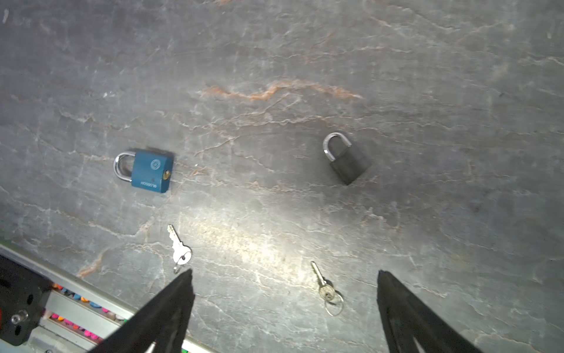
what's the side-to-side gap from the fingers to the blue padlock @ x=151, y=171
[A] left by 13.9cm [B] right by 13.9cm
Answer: [A] left by 13.9cm
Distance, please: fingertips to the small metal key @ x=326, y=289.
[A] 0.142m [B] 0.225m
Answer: [A] 0.142m
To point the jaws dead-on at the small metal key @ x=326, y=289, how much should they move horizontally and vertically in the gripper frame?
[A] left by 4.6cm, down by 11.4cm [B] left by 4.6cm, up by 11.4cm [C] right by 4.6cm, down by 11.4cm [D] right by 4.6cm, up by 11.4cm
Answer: [C] right by 4.6cm, down by 11.4cm
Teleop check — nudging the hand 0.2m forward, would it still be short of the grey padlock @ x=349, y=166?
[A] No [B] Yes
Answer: [A] No
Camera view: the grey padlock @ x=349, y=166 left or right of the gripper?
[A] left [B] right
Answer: [B] right
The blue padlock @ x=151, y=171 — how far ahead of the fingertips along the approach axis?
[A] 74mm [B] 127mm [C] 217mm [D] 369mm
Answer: [B] 127mm
